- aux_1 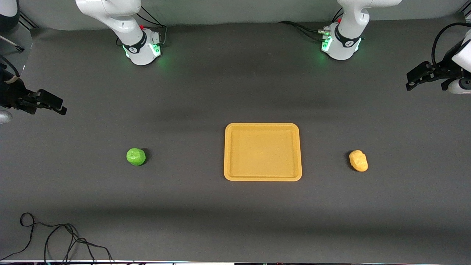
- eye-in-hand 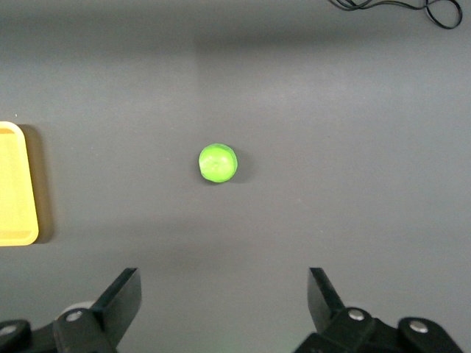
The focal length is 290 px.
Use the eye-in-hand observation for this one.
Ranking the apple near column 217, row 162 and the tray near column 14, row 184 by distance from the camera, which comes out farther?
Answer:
the tray
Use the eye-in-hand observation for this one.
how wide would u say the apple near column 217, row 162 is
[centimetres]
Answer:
around 7.5 centimetres
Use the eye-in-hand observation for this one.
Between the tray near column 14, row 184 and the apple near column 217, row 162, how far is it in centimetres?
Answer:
around 46.2 centimetres
